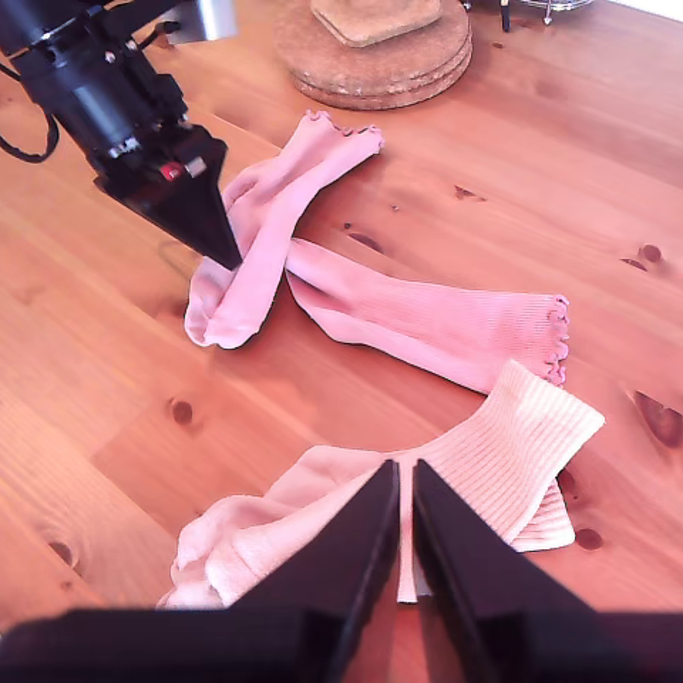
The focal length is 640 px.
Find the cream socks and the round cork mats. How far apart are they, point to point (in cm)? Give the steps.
Cream socks: at (500, 456), depth ≈ 34.9 cm
Round cork mats: at (379, 59), depth ≈ 56.1 cm
Gap in the image plane ≈ 31.7 cm
Depth gap = 56.1 - 34.9 = 21.2 cm
Distance = sqrt(gap in the image plane^2 + depth gap^2) = sqrt(31.7^2 + 21.2^2) = 38.1 cm
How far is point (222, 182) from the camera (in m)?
0.52
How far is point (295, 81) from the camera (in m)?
0.59
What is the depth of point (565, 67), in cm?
59.7
